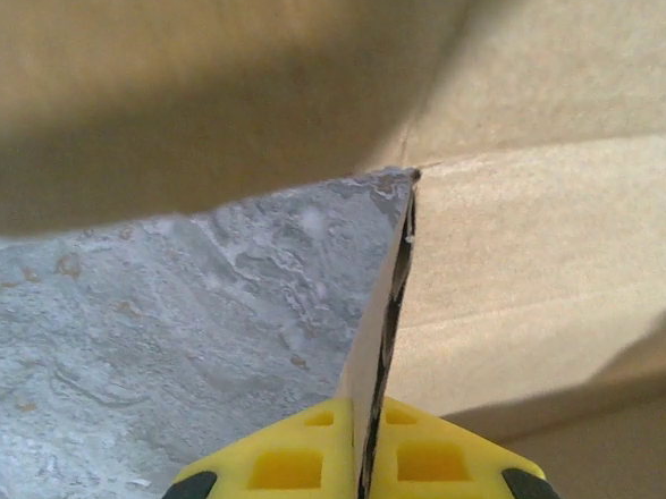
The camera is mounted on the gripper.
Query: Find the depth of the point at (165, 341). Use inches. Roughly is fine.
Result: 9 in
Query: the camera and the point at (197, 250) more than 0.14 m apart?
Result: yes
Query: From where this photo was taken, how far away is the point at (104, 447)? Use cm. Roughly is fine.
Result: 21 cm
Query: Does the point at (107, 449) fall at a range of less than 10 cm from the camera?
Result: no
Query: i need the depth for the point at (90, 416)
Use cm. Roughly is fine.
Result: 22 cm
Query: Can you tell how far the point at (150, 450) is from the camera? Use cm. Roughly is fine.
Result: 22 cm
